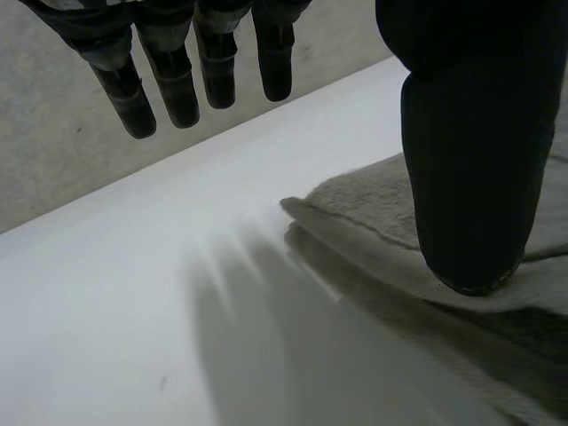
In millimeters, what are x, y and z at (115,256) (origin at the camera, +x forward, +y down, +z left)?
(330, 39, 161)

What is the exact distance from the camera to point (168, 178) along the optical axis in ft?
1.60

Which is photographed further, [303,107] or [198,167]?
[303,107]

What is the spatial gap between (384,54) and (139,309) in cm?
69.7

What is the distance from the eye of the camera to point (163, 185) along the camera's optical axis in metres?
0.47

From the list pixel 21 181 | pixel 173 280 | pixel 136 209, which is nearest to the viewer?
pixel 173 280

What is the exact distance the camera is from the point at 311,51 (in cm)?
66.2

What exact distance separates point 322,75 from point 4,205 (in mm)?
601

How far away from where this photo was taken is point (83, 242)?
1.273 feet

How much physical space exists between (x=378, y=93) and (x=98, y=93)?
44.2 cm

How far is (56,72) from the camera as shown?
52.5 cm

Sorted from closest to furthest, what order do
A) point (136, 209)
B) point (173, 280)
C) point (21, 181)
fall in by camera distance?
point (173, 280), point (136, 209), point (21, 181)

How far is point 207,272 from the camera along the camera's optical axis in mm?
270

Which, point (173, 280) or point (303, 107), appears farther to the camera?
point (303, 107)

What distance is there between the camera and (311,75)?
0.68 meters

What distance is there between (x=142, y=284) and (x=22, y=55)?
1.493 feet

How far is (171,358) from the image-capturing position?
0.21 m

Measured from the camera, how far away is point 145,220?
383mm

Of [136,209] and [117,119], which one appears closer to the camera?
[136,209]

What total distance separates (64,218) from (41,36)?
26.8cm

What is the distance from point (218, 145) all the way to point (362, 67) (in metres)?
0.36

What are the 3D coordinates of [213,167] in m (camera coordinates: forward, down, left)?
(0.465, -0.065, 0.095)

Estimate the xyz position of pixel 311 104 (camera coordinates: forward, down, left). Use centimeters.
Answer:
(60.3, -19.4, -4.7)
